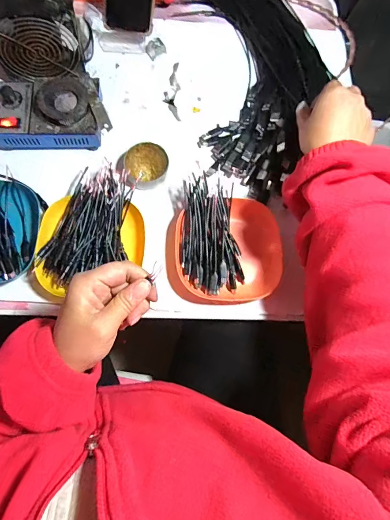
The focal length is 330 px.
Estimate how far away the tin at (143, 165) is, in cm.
48.1
